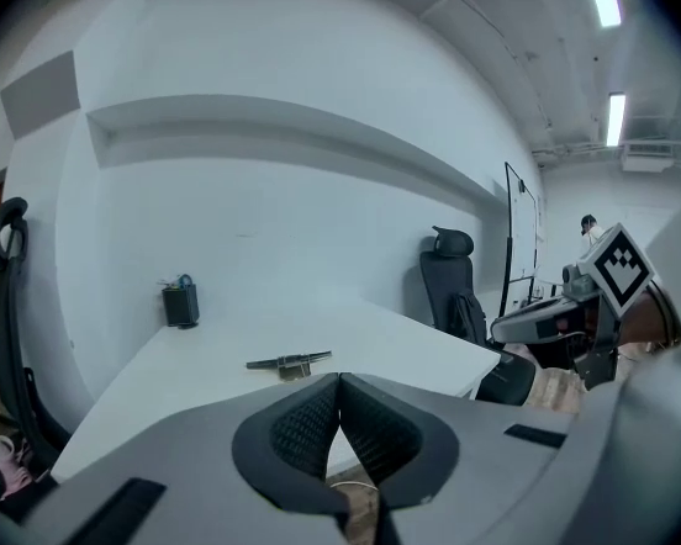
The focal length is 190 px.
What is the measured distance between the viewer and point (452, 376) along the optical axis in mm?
315

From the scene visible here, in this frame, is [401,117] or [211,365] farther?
[401,117]

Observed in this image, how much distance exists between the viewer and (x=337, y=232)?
0.841 meters

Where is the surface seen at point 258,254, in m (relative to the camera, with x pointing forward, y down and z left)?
(0.690, -0.072, 0.319)

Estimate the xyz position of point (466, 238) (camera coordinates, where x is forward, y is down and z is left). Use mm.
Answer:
(1103, -235, -840)

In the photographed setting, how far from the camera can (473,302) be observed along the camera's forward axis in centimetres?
96.6

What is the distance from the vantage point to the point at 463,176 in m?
1.076

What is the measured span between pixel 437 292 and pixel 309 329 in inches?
29.86

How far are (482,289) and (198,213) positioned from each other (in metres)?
2.222

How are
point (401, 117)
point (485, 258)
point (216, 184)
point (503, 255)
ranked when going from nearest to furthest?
point (216, 184), point (401, 117), point (485, 258), point (503, 255)

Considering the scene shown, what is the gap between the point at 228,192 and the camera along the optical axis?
2.026 feet

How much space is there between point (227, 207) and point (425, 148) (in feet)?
3.241

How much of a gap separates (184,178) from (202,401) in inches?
28.90

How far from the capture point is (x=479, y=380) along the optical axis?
0.315 m

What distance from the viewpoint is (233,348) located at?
415 mm

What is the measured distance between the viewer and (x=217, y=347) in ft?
1.358

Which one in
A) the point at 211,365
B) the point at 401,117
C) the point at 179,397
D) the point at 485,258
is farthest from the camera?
the point at 485,258

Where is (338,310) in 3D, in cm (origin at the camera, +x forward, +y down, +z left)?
(75.2, 15.5, 0.7)

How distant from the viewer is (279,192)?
2.319 feet

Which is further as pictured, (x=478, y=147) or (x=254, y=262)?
(x=478, y=147)

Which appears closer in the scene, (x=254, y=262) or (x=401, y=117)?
(x=254, y=262)

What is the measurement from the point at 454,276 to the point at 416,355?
0.862 meters

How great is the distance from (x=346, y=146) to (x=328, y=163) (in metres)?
0.147
